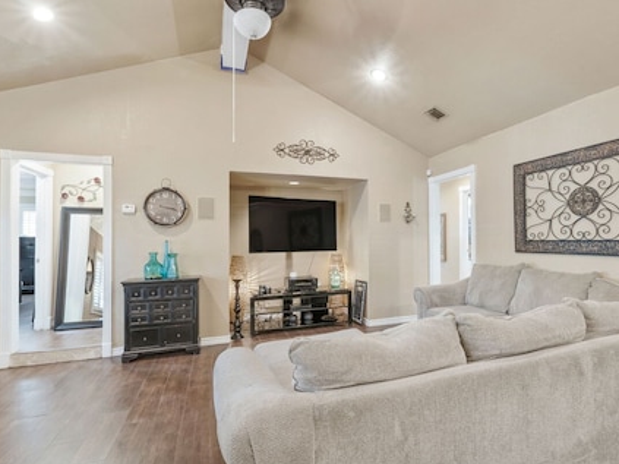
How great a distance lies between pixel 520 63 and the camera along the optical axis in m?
2.94

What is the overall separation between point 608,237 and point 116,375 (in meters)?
4.64

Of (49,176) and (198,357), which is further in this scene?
(49,176)

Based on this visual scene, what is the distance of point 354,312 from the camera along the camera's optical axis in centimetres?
518

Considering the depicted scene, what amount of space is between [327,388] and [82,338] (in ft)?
14.8

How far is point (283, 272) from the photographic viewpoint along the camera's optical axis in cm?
540

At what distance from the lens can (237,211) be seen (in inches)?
208

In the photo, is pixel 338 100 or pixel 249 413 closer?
pixel 249 413

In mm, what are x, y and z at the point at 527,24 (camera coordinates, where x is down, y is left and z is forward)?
(-1576, -1673, 2558)

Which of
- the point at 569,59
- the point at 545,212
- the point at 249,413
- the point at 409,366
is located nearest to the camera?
the point at 249,413

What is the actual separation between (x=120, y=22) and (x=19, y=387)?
335 centimetres

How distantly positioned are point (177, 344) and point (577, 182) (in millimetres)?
4391

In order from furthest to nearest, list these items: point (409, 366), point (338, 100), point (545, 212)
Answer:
point (338, 100), point (545, 212), point (409, 366)

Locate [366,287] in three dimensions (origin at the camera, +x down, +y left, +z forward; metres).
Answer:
(0.80, -0.85, 4.91)

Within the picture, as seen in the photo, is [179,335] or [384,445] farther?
[179,335]

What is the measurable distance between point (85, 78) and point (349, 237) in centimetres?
384

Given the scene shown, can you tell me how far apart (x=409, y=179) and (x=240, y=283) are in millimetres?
2910

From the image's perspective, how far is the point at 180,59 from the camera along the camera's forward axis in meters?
4.33

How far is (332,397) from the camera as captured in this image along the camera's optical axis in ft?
3.51

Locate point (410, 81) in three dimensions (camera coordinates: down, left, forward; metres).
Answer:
(-1.63, -1.12, 3.75)

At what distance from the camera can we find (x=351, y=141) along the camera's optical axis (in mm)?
4888

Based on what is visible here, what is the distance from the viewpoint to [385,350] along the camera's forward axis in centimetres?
120

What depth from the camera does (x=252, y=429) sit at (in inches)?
37.6
